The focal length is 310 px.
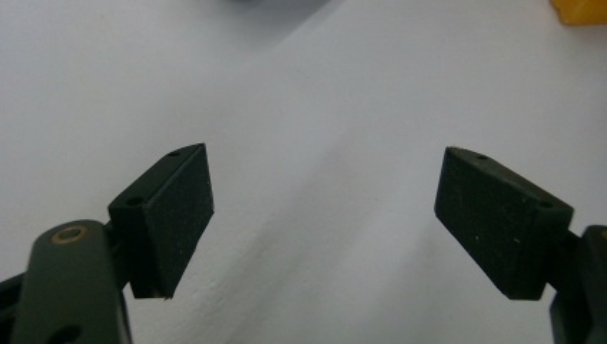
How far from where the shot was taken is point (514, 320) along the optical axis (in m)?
0.14

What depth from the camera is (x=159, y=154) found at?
0.17 meters

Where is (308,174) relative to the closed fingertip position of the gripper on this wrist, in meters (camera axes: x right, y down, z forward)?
(-0.002, 0.006, 0.058)

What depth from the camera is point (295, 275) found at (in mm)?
146

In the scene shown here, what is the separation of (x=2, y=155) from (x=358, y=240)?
0.638 ft

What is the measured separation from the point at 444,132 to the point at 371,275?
91 mm

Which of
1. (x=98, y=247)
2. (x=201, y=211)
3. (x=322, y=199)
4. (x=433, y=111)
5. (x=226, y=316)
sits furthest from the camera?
(x=433, y=111)

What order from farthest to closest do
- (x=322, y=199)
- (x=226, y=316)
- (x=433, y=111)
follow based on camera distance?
(x=433, y=111) → (x=322, y=199) → (x=226, y=316)

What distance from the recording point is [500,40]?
20.3 cm

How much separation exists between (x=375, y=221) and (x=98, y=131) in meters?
0.16

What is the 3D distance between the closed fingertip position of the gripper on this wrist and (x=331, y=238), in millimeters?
60

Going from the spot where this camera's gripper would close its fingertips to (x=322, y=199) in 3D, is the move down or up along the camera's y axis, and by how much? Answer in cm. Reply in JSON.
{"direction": "down", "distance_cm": 1.9}

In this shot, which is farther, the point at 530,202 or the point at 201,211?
the point at 201,211

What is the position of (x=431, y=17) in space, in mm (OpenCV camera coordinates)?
(87, -105, 209)

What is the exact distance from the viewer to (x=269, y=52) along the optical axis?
0.20 metres

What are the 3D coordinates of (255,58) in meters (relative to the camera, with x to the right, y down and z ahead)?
(-0.030, -0.071, 0.194)

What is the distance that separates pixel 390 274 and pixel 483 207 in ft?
0.25

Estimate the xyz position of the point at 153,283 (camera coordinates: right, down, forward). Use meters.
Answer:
(-0.037, 0.027, 0.076)

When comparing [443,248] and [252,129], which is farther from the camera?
[252,129]

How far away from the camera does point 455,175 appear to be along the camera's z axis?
93 mm

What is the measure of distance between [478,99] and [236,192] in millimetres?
152

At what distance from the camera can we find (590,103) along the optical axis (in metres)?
0.19

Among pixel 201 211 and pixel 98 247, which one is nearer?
pixel 98 247

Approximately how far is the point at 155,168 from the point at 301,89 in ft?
0.38

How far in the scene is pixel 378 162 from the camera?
16.9 centimetres

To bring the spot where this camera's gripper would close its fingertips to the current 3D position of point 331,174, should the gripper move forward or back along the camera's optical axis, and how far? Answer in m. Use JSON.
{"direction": "forward", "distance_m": 0.058}

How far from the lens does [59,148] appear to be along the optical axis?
169mm
